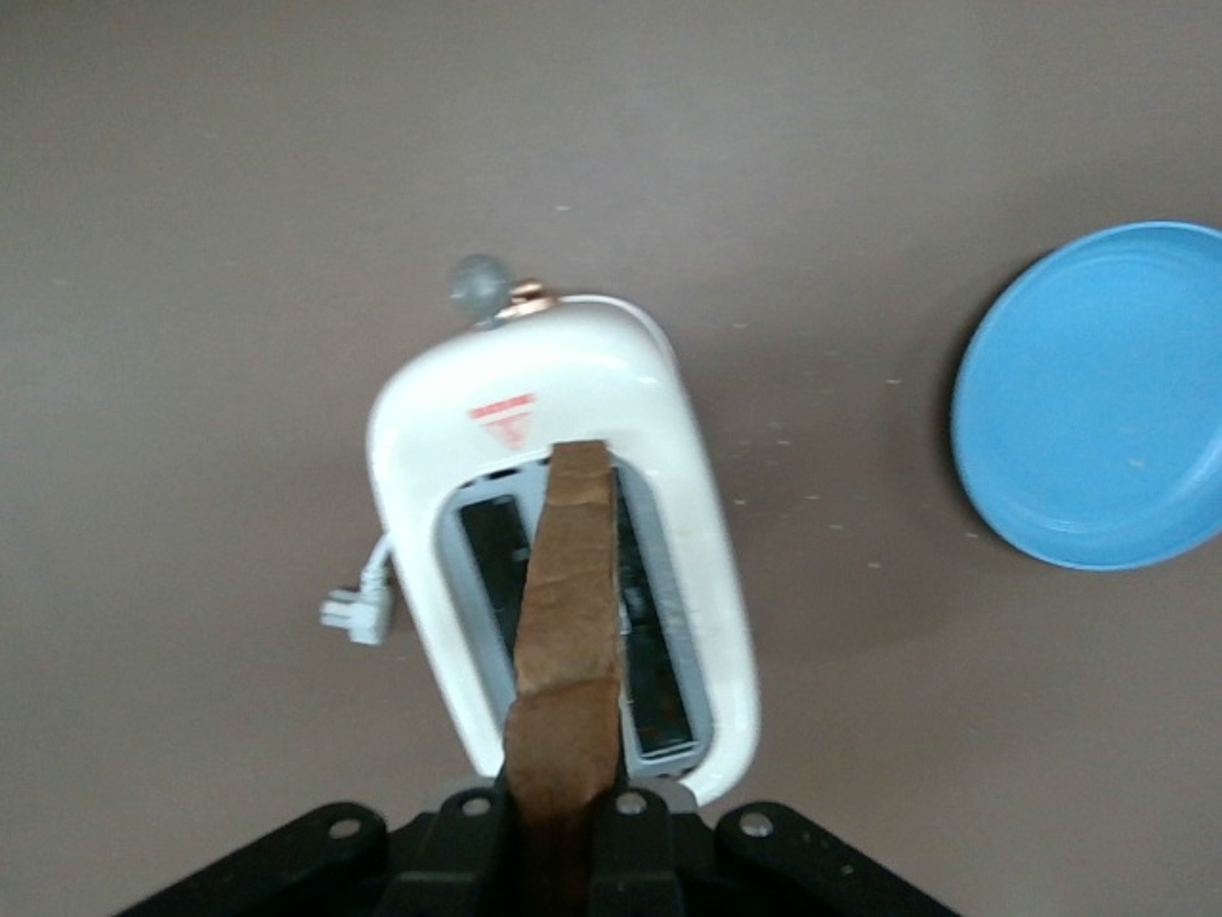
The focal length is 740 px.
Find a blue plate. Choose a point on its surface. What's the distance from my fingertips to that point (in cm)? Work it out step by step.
Where the fingertips would meet: pixel (570, 746), depth ≈ 16.4 cm
Blue plate: pixel (1089, 390), depth ≈ 42.9 cm
Ahead = object depth - fingertip depth = 42.9 - 16.4 = 26.5 cm
Right of the fingertips ≈ 28.7 cm
Down from the fingertips ≈ -10.7 cm
Total distance = sqrt(ahead^2 + right^2 + down^2) = sqrt(26.5^2 + 28.7^2 + (-10.7)^2) = 40.5 cm
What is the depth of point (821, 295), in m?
0.421
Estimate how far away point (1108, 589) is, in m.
0.465
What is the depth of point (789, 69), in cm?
39.3
